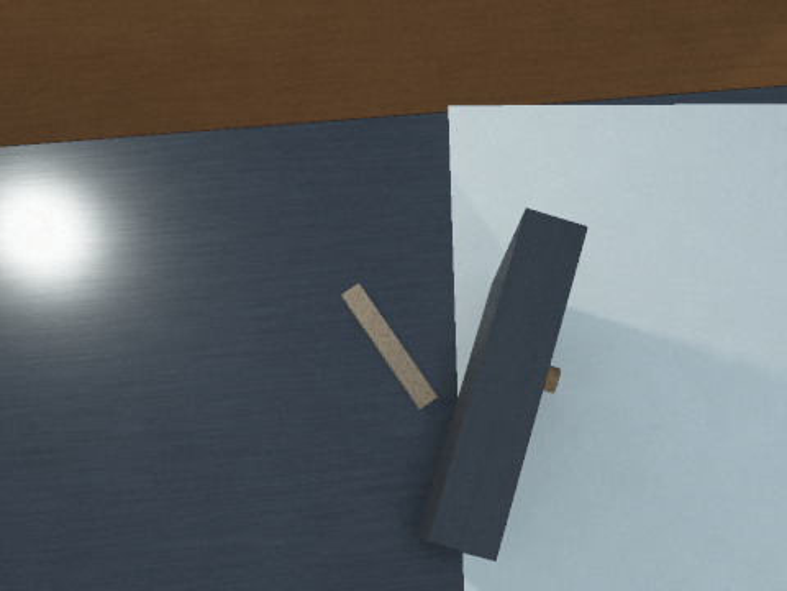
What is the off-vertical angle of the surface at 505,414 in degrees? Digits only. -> 90
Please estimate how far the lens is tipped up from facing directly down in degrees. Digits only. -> 14
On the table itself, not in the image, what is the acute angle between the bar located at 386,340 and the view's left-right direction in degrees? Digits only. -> 56
